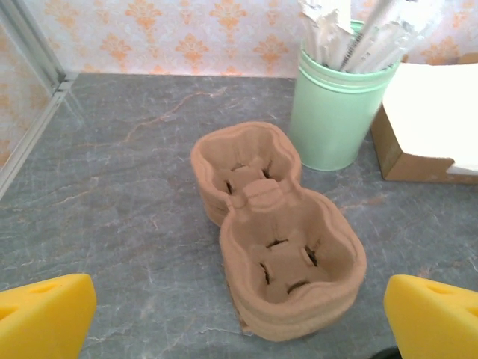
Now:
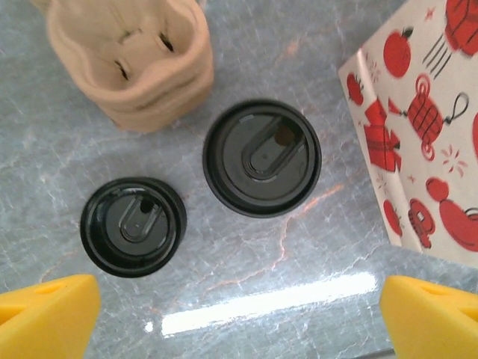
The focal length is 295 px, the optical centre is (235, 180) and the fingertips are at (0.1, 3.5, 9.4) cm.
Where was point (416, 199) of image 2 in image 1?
out of view
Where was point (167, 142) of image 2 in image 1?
[280, 349]
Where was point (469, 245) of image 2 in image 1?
out of view
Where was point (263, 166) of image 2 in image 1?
out of view
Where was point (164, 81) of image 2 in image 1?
[320, 305]
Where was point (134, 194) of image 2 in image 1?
out of view
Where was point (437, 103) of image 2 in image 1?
out of view
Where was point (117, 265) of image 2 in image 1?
out of view
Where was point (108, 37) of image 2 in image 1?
[259, 242]
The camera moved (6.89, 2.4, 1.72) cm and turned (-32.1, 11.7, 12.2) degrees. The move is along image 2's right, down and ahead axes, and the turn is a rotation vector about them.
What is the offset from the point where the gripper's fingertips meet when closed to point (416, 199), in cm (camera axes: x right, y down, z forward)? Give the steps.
Match in image 1: out of view, so can't triangulate
Depth by eye ≈ 26.3 cm
Right of the camera ≈ 16.3 cm
Down from the camera ≈ 1.7 cm
Offset = (right, down, depth) − fingertips = (16.3, 1.7, 26.3) − (0.1, 3.5, 9.4) = (16.2, -1.8, 16.9) cm
Between the fingers? no
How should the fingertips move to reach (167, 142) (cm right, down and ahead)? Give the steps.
Match in image 1: (280, 349)
Lens distortion: small
With the camera's turn undone = (280, 349) rotated by (32.1, -11.7, -12.2) degrees = (230, 163)
Parallax in x = 230 − 167 = 63 px
Pixels from centre = 230 − 235 = -5 px
Depth = (focal length × move right − pixels from centre × move ahead) ÷ parallax = (295 × 6.89 − (-5) × 1.72) ÷ 63 = (2032.55 − (-8.6)) ÷ 63 = 2041.15 ÷ 63 = 32.4 cm
Right of the camera = (x − centre x) × depth ÷ focal length = (167 − 235) × 32.4 ÷ 295 = -7.5 cm
Down from the camera = (y − centre y) × depth ÷ focal length = (142 − 180) × 32.4 ÷ 295 = -4.2 cm
Offset = (right, down, depth) − fingertips = (-7.5, -4.2, 32.4) − (0.1, 3.5, 9.4) = (-7.6, -7.7, 23.0) cm
Between the fingers? no
